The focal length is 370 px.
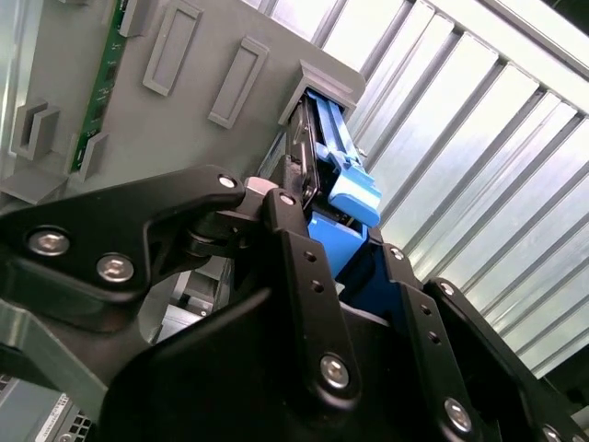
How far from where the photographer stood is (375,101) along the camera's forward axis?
267mm

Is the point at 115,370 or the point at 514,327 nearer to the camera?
the point at 115,370

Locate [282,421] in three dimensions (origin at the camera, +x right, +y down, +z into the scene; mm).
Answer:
(-2, 33, 60)

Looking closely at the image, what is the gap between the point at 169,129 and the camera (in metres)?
0.267

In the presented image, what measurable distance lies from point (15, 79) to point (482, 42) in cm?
33.0

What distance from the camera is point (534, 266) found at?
0.345 meters

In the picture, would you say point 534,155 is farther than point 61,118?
Yes

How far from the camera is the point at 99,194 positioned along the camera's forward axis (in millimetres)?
82

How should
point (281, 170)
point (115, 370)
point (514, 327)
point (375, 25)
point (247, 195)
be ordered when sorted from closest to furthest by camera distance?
point (115, 370) < point (247, 195) < point (281, 170) < point (375, 25) < point (514, 327)

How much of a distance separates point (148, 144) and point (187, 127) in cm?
3.3

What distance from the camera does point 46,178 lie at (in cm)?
27.6

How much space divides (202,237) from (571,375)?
1.984 meters

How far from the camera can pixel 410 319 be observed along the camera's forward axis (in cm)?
9.0

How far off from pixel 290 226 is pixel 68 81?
234 millimetres

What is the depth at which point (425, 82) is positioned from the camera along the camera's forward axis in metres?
0.260

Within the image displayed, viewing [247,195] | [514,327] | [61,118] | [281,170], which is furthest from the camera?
[514,327]

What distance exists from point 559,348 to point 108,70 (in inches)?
20.17

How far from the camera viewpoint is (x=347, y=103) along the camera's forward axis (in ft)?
0.725

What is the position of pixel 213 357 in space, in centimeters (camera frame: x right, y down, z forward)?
(-1.4, 2.5, 6.4)

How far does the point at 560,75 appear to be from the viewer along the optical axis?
258mm

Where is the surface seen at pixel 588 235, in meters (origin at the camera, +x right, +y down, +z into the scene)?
(0.268, 0.015, 0.327)

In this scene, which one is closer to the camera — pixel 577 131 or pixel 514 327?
pixel 577 131

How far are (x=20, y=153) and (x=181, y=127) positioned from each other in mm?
113
